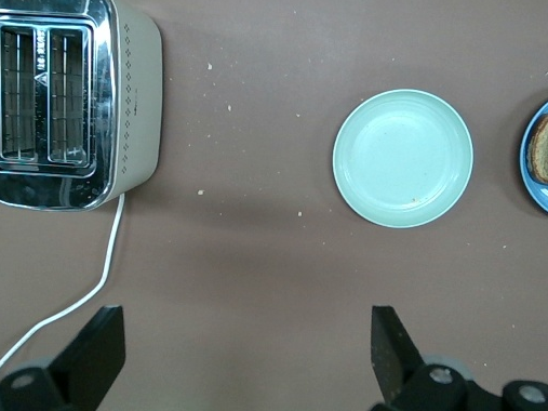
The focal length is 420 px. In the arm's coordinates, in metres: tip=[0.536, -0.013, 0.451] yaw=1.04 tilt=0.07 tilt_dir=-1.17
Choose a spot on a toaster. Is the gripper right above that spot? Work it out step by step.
Toaster: at (67, 58)
Where the gripper would land: (281, 154)
Offset right in the image ≈ -0.230 m
Offset up in the image ≈ 0.131 m
Image right, in the arm's axes = (cos(yaw), sin(yaw)) = (cos(1.04), sin(1.04)) = (0.506, 0.862)
Image up, in the arm's axes = (-sin(yaw), cos(yaw)) = (-0.862, 0.506)
Move = offset right × image right + offset up × image up = -0.230 × (0.506, 0.862) + 0.131 × (-0.862, 0.506) = (-0.229, -0.132) m
Goal = tip + move = (0.536, -0.013) + (-0.229, -0.132) = (0.307, -0.145) m
Length of the move = √((-0.229)² + (-0.132)²) = 0.264 m
Lined up (within 0.02 m)? 0.264 ≥ 0.02, so no
